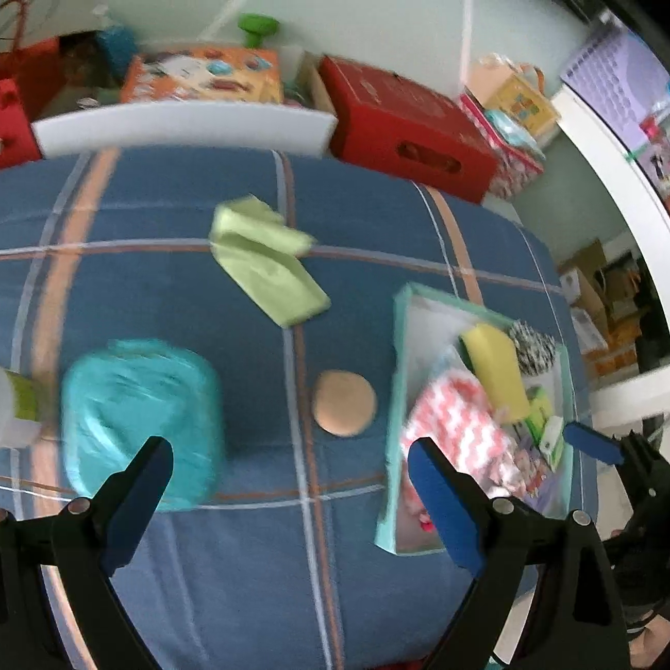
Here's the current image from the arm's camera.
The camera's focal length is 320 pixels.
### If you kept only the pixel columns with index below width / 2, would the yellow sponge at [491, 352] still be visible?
no

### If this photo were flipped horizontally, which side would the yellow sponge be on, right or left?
left

